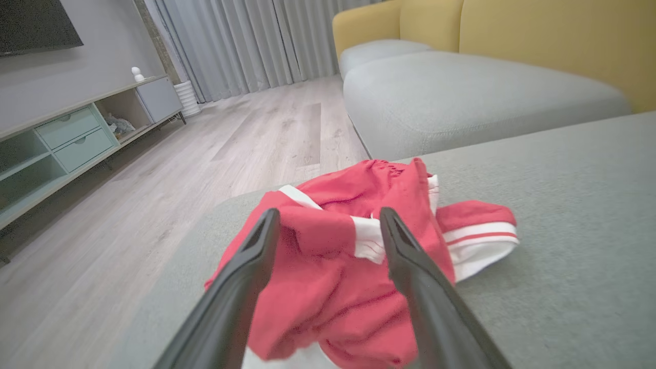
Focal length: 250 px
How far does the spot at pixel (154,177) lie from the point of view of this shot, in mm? I'd estimate 1569 millimeters.
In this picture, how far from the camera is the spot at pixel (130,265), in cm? Looks like 90.9 centimeters.
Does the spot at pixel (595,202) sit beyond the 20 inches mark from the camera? No
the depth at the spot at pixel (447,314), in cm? 6.1 centimeters.
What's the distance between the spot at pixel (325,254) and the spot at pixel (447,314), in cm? I'd say 11.8 centimeters.
